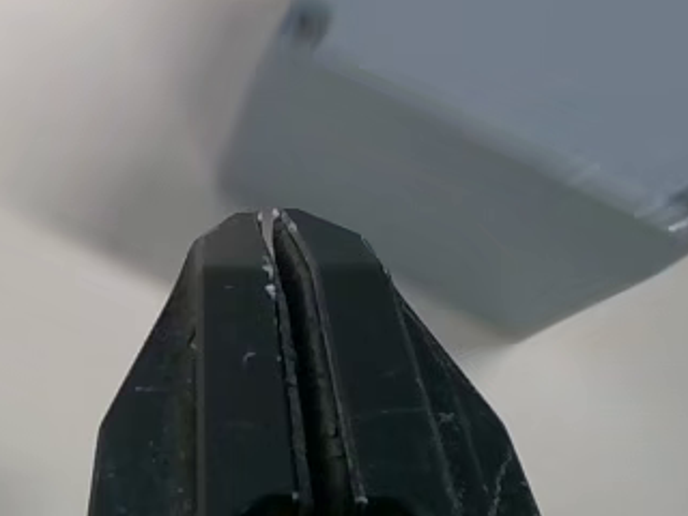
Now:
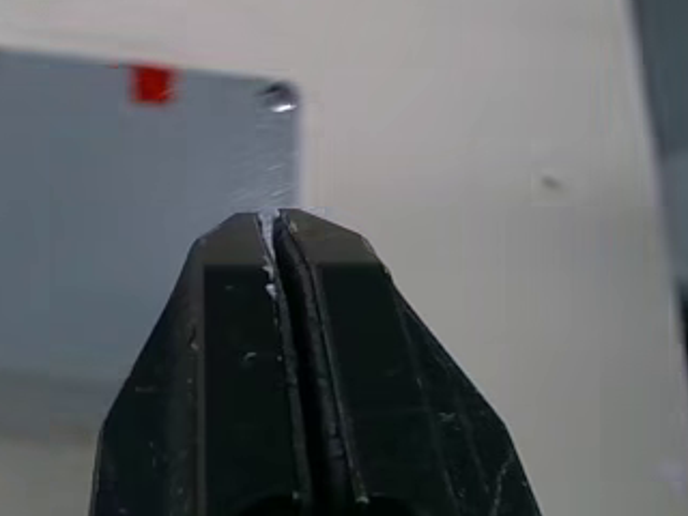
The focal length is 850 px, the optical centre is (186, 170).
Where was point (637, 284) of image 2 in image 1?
out of view
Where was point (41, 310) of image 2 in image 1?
[453, 62]
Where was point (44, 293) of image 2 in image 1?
[458, 46]
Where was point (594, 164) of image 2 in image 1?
out of view
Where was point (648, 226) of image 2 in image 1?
out of view
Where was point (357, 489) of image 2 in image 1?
on the gripper
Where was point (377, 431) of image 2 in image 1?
on the gripper
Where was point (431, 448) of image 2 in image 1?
on the gripper
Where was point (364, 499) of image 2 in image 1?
on the gripper
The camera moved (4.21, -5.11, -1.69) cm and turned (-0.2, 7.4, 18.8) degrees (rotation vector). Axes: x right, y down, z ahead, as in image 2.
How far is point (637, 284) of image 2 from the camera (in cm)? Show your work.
In image 1: out of view, so can't triangulate
Depth by eye ≈ 23.0 cm
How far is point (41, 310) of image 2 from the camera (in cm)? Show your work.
In image 1: (453, 62)
Lens distortion: small
Without the rotation = (453, 62) rotated by (0.2, -7.4, -18.8) degrees = (291, 2)
Shift in y = 2 − 310 = -308 px
Pixels from centre = 2 − 170 = -168 px
Depth = (focal length × move down − pixels from centre × move ahead) ÷ shift = (850 × (-5.11) − (-168) × (-1.69)) ÷ (-308) = (-4343.5 − 283.92) ÷ (-308) = -4627.42 ÷ (-308) = 15.0 cm
